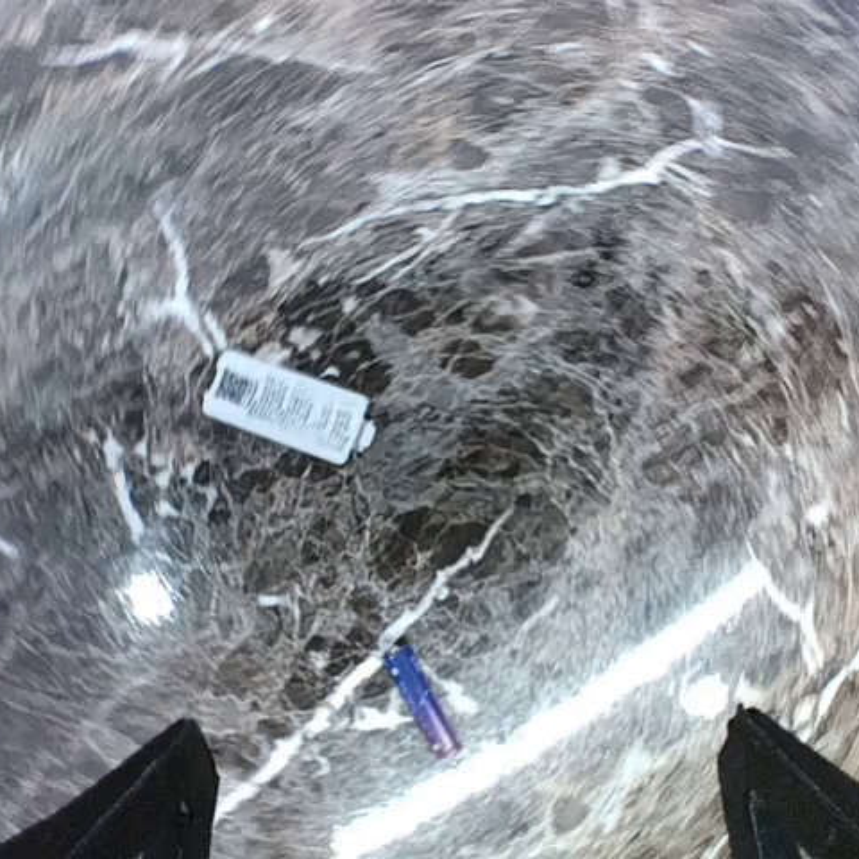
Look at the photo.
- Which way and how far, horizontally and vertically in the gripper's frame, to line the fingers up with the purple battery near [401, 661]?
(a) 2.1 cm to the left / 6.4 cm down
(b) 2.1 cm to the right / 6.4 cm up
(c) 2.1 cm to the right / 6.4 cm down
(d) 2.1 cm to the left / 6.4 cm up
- a
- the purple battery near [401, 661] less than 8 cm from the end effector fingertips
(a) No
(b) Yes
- a
